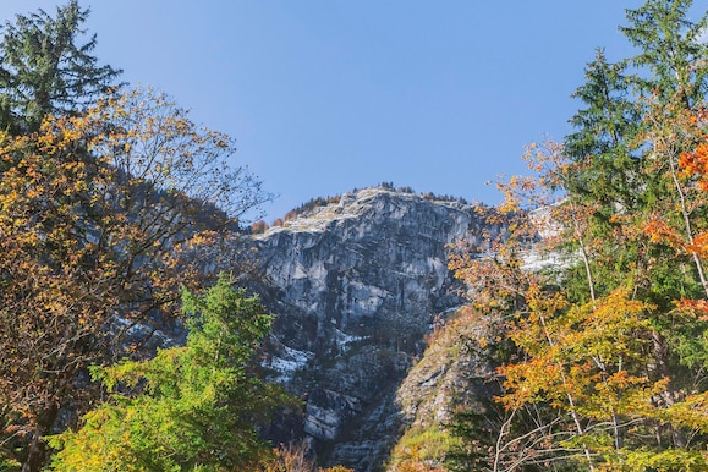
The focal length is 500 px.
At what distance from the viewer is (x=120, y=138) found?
11660 millimetres

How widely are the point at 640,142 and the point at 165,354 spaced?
12214 millimetres

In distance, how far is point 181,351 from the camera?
11.0 meters

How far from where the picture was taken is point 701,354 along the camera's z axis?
10695 millimetres

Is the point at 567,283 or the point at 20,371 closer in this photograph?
the point at 20,371

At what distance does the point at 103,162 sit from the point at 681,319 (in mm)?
13801

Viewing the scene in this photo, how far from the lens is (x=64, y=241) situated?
11367mm

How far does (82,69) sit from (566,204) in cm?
1703

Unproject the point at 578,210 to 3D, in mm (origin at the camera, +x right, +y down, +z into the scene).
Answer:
(5579, -619, 12280)

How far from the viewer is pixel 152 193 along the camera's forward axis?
12.3 metres

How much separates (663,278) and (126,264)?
1266 cm

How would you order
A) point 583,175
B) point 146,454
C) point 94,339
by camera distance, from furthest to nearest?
point 583,175 → point 94,339 → point 146,454

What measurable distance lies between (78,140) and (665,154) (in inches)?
524

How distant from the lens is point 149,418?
8.22m

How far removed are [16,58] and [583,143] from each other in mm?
18601

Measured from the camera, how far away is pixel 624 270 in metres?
12.1

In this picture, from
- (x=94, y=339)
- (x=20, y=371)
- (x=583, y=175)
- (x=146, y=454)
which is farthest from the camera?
(x=583, y=175)

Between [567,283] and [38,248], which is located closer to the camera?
[38,248]

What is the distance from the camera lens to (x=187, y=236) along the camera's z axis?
12.9 m

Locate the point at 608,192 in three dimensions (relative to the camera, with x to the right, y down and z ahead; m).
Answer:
(6.94, -1.18, 13.53)

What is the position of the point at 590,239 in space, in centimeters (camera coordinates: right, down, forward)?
(623, 8, 1306)

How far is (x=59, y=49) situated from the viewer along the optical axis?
58.1ft

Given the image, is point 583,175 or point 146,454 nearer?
point 146,454
